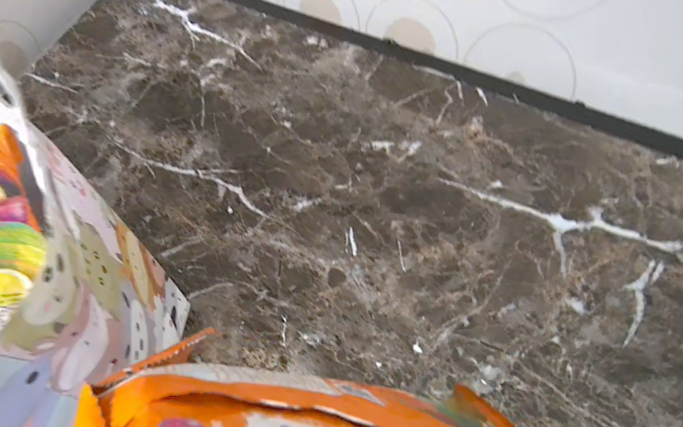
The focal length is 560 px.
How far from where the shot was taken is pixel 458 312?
456 millimetres

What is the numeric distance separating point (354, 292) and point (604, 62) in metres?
0.283

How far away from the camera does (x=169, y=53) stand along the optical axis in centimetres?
65.0

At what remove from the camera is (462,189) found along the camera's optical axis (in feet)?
1.700

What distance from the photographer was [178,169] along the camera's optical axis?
556 mm

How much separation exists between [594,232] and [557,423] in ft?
0.491

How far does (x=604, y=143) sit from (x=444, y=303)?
0.629 ft

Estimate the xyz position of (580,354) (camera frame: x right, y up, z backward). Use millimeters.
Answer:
(163, -97, -435)

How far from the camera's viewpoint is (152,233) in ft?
1.694

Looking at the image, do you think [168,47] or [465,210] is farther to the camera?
[168,47]

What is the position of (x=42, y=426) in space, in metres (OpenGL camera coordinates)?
(-0.130, -0.087, -0.215)

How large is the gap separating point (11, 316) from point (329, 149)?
39.5 cm

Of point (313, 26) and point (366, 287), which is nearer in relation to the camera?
point (366, 287)

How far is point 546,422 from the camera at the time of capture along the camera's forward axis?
0.409 metres

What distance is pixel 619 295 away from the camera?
1.506 feet

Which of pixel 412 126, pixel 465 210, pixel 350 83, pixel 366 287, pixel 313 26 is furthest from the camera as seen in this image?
pixel 313 26

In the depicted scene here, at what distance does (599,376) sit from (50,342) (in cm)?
37.0

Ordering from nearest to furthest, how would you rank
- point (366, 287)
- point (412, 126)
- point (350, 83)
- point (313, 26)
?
point (366, 287) < point (412, 126) < point (350, 83) < point (313, 26)

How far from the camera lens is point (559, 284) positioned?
466mm

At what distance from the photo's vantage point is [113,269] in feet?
0.924

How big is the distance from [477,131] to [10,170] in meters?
0.405

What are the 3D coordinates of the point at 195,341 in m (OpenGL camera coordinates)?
(-0.122, -0.100, -0.448)

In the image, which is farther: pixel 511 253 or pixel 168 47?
pixel 168 47
